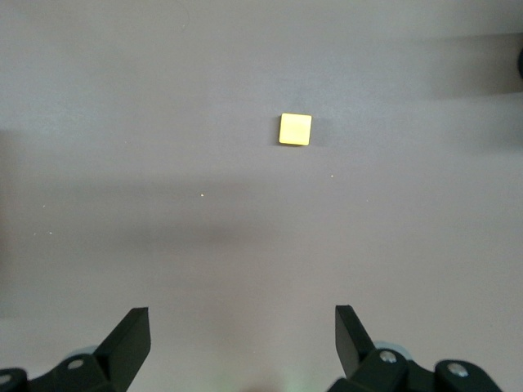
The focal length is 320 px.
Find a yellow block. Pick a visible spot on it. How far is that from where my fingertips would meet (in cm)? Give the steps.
Where the fingertips would meet: at (242, 312), depth ≈ 16.4 cm
Yellow block: at (294, 130), depth ≈ 55.1 cm
Ahead = object depth − fingertip depth = 55.1 − 16.4 = 38.7 cm
Right of the fingertips ≈ 6.5 cm
Down from the fingertips ≈ -17.6 cm
Straight-line distance = √(ahead² + right² + down²) = √(38.7² + 6.5² + (-17.6)²) = 43.0 cm
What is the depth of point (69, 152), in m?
0.594
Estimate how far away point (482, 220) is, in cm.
59.6
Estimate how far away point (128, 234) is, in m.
0.622
